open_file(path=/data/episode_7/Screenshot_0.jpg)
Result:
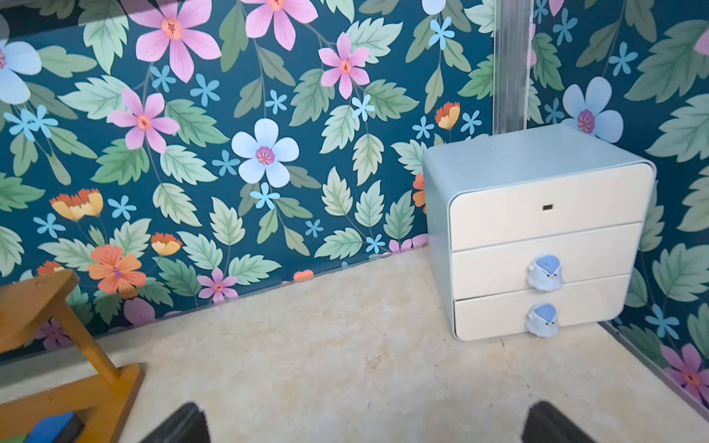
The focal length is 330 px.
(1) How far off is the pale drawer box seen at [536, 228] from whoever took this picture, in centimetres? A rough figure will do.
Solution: 28 centimeters.
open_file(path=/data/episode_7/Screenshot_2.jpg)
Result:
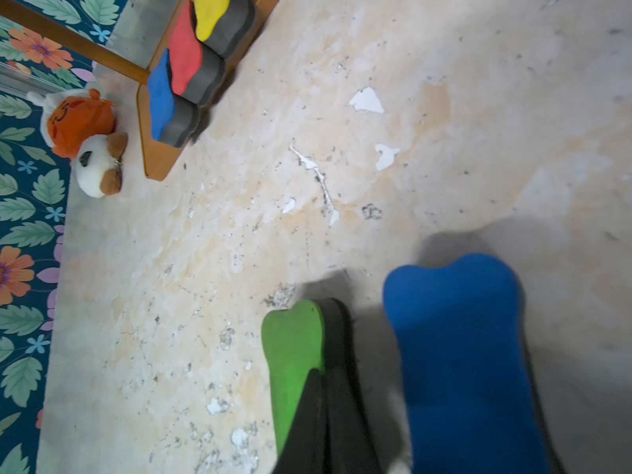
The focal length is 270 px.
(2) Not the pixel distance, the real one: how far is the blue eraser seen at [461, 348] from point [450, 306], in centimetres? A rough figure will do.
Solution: 1 centimeter.
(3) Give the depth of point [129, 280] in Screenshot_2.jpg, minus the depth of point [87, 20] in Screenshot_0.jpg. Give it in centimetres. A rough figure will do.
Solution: -9 centimeters.
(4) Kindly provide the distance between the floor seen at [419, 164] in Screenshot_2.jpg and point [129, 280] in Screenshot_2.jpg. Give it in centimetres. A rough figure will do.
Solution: 30 centimeters.
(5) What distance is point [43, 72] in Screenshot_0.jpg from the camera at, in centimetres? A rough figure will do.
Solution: 39 centimeters.
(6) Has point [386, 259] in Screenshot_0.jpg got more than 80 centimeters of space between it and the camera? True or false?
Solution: False.
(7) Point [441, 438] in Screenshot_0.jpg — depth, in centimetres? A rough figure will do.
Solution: 27 centimeters.
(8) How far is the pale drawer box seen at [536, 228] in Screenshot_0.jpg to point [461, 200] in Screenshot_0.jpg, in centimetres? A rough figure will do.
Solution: 7 centimeters.
